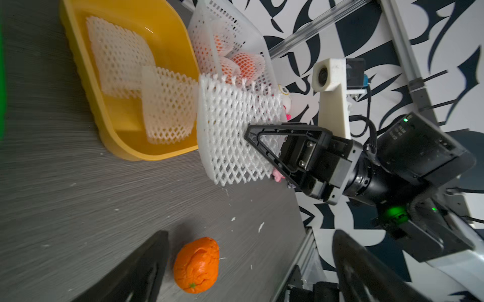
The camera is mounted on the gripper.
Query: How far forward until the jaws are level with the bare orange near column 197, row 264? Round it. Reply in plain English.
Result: In the gripper's forward direction, the gap from the tips to the bare orange near column 197, row 264 measures 7 cm.
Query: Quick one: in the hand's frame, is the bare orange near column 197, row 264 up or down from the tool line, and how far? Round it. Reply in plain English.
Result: The gripper's vertical error to the bare orange near column 197, row 264, expressed in its own frame, is 15 cm down.
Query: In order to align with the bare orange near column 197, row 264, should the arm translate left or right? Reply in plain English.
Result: For alignment with the bare orange near column 197, row 264, the direction of travel is left.
